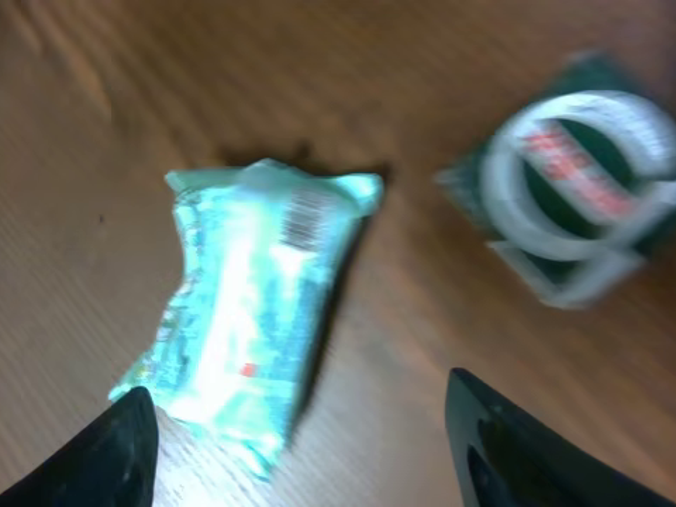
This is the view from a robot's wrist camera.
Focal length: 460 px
[request] How far the fingers are from the packet at (x=268, y=218)? Say it as you would aloud.
[reply] Eighty-five millimetres
